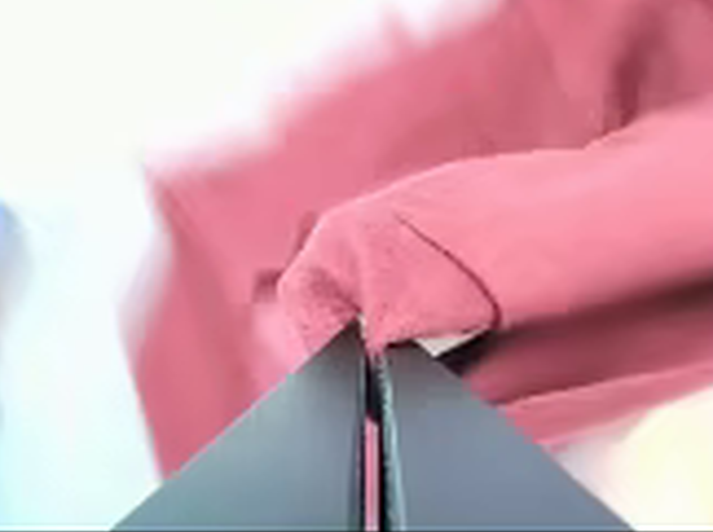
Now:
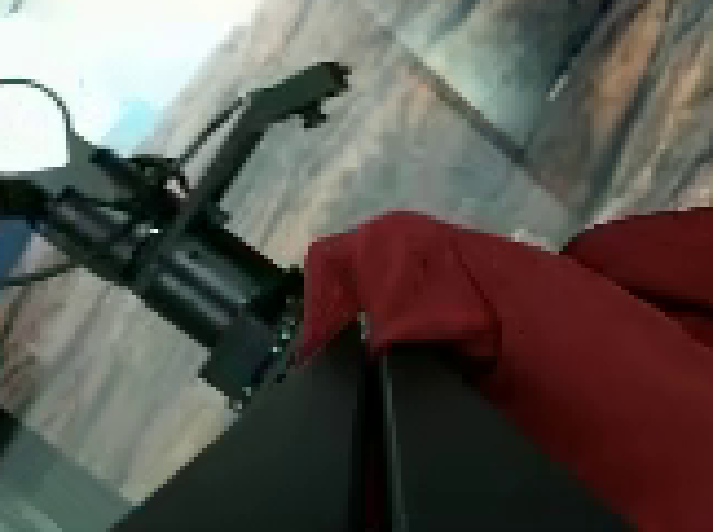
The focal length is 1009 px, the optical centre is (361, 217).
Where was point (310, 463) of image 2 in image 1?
on the gripper
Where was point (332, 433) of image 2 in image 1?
on the gripper
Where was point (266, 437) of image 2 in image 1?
on the gripper
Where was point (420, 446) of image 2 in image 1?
on the gripper
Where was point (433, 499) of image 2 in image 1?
on the gripper
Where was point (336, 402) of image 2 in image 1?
on the gripper
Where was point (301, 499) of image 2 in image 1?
on the gripper
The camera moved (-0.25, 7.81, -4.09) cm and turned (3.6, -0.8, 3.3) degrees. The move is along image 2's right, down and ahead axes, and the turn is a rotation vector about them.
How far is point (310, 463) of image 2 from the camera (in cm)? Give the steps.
In image 1: it moves with the camera, so can't triangulate
Estimated depth ≈ 11.3 cm
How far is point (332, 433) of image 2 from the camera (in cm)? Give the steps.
In image 1: it moves with the camera, so can't triangulate
Estimated depth ≈ 12.2 cm
